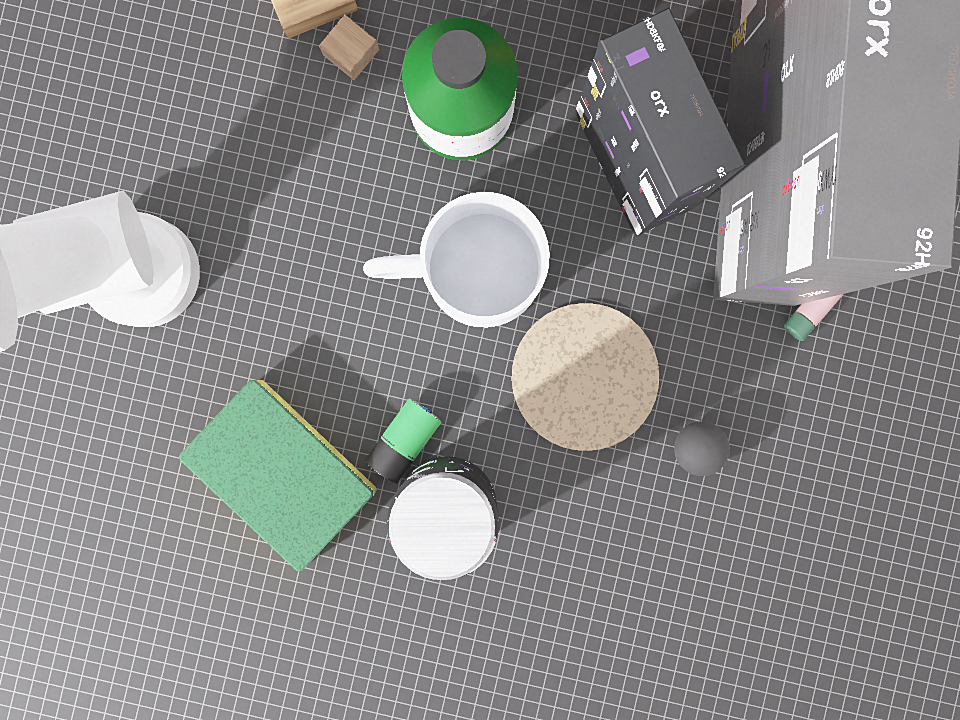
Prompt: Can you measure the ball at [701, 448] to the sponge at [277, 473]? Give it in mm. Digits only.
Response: 267

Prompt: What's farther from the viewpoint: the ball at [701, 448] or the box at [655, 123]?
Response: ball

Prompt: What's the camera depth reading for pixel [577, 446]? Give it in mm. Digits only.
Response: 865

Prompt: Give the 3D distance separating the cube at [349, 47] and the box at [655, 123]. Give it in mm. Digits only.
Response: 249

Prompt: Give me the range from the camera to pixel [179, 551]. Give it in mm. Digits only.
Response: 868

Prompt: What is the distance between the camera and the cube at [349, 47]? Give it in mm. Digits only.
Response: 847

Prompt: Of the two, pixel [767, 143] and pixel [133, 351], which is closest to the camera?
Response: pixel [767, 143]

